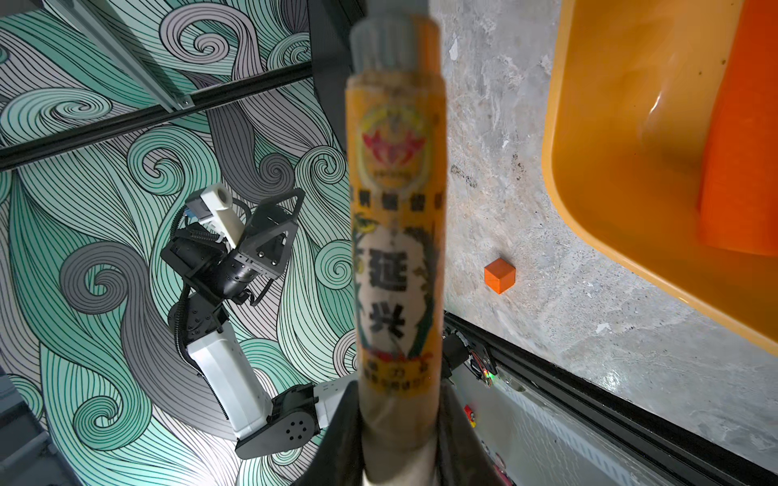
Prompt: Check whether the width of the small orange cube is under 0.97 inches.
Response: No.

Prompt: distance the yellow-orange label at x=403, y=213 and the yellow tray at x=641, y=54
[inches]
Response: 7.3 inches.

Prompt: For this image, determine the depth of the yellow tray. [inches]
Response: 5.8 inches.

